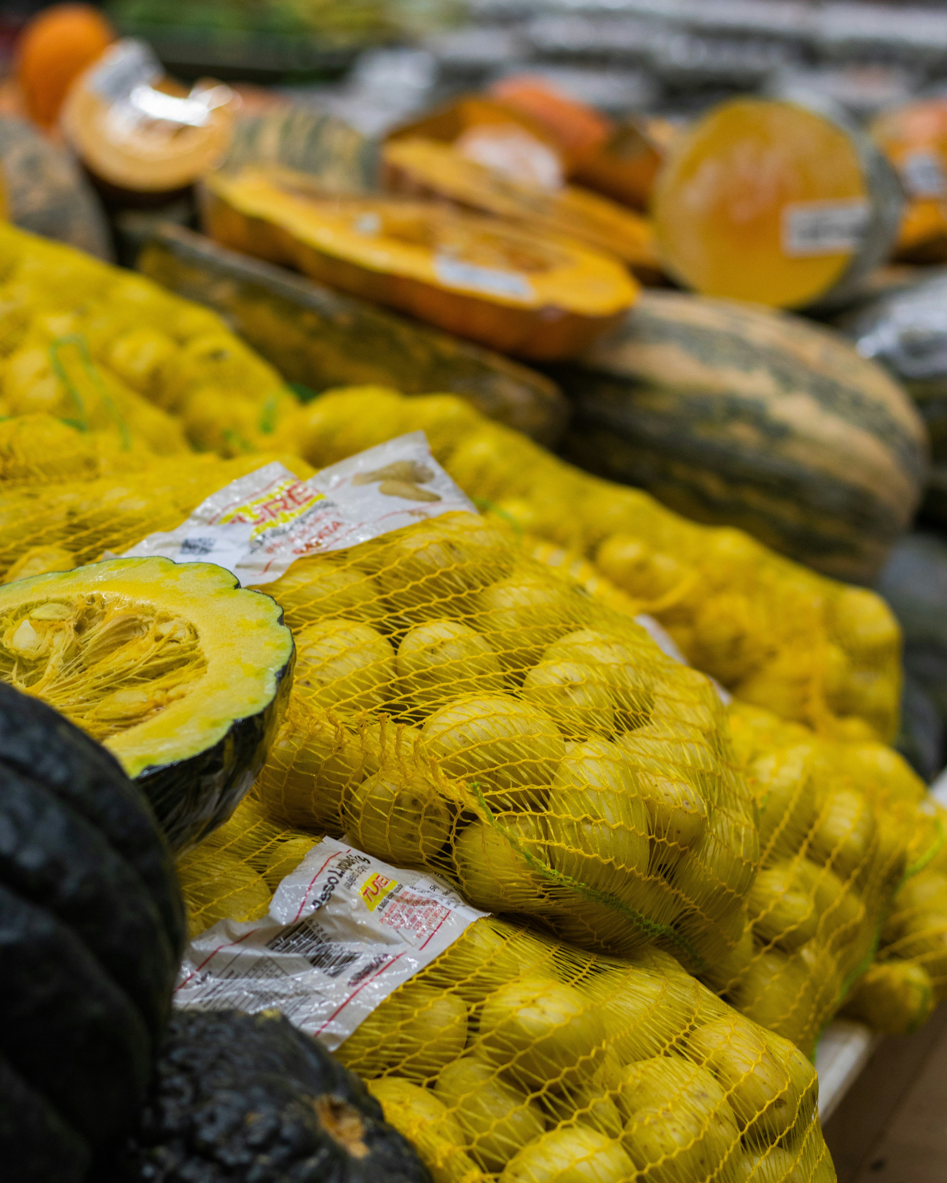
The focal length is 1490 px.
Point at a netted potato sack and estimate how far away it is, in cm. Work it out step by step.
Position in the image: (652, 562)
Opposite edges: (330, 392), (899, 695)
Size in pixels = sqrt((899 - 330)^2 + (695 - 392)^2) = 645 px
True size ≈ 39.4 cm
Depth = focal length * true size / size in pixels = 1490 * 39.4 / 645 = 91.0 cm
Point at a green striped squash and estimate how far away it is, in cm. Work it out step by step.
Position in the image: (751, 427)
Opposite edges: (584, 356), (917, 498)
Size in pixels = sqrt((917 - 584)^2 + (498 - 356)^2) = 362 px
True size ≈ 27.6 cm
Depth = focal length * true size / size in pixels = 1490 * 27.6 / 362 = 113.6 cm
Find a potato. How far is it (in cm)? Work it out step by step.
Position in the image: (598, 821)
Opposite edges: (582, 744), (619, 898)
Size in pixels = sqrt((619 - 582)^2 + (898 - 744)^2) = 158 px
True size ≈ 6.9 cm
Depth = focal length * true size / size in pixels = 1490 * 6.9 / 158 = 65.1 cm
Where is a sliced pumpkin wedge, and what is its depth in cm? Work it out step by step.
Position in the image: (429, 260)
Opposite edges: (208, 200), (620, 314)
Size in pixels = sqrt((620 - 208)^2 + (314 - 200)^2) = 427 px
True size ≈ 30.4 cm
Depth = focal length * true size / size in pixels = 1490 * 30.4 / 427 = 106.1 cm
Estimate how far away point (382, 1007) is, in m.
0.616
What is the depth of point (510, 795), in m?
0.652
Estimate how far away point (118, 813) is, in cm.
53.1
